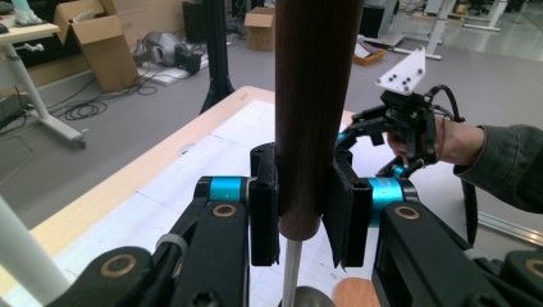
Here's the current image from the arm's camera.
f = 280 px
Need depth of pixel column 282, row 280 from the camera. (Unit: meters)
0.356 m.
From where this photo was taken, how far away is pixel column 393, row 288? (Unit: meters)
0.072 m.
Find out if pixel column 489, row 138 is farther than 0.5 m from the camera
No.
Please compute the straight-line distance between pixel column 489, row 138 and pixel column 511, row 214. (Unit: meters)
1.317 m.
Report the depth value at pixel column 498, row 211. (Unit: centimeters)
134.1 cm.
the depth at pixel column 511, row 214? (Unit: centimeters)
133.5 cm.
